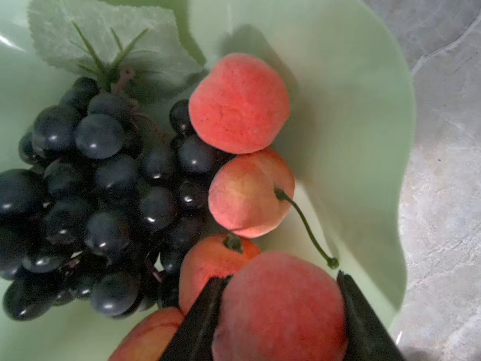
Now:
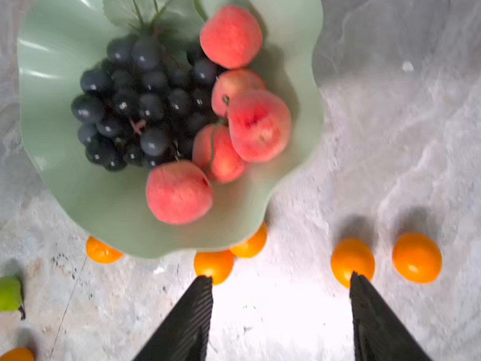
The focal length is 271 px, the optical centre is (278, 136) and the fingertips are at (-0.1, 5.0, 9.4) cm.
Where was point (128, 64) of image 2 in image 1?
[73, 151]
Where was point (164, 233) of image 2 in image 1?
out of view
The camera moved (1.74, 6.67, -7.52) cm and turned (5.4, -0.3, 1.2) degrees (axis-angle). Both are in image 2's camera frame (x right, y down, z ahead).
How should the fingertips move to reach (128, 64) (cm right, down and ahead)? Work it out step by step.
Match in image 1: (73, 151)
Lens distortion: small
With the camera's turn undone = (73, 151) rotated by (-5.4, 0.3, -1.2) degrees = (74, 181)
Disparity in y = 181 - 64 = 117 px
Pixels from centre = 181 - 136 = 45 px
Depth = (focal length × move down - pixels from centre × move ahead) / disparity = (271 × 6.67 - 45 × (-7.52)) / 117 = (1807.57 - (-338.4)) / 117 = 2145.97 / 117 = 18.3 cm
Right of the camera ≈ -10.1 cm
Down from the camera ≈ -4.6 cm
From the fingertips = (right, down, depth) - fingertips = (-10.1, -4.6, 18.3) - (-0.1, 5.0, 9.4) = (-10.0, -9.6, 8.9) cm
If I closed now, would that point be between the fingertips? no
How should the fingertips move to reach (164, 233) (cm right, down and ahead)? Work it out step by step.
Match in image 1: out of view, so can't triangulate
Depth by eye ≈ 19.2 cm
Right of the camera ≈ -8.1 cm
Down from the camera ≈ 6.5 cm
From the fingertips = (right, down, depth) - fingertips = (-8.1, 6.5, 19.2) - (-0.1, 5.0, 9.4) = (-8.0, 1.5, 9.8) cm
If I closed now, would that point be between the fingertips? no
